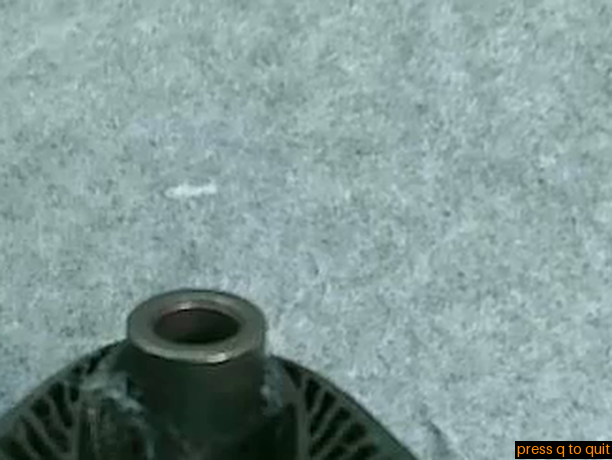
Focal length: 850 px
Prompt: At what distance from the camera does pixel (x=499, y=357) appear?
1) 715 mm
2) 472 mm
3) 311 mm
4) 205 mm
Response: 4

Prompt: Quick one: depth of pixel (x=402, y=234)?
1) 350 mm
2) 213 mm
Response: 2

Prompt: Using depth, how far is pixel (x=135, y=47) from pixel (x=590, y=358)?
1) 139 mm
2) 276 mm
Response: 1

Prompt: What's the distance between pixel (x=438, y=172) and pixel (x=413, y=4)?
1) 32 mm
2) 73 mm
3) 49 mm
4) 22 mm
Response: 3

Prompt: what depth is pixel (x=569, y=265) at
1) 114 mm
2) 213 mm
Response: 2

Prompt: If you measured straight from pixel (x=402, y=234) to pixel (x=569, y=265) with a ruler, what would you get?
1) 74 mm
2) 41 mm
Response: 2

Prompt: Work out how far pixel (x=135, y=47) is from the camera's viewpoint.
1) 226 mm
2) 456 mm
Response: 1

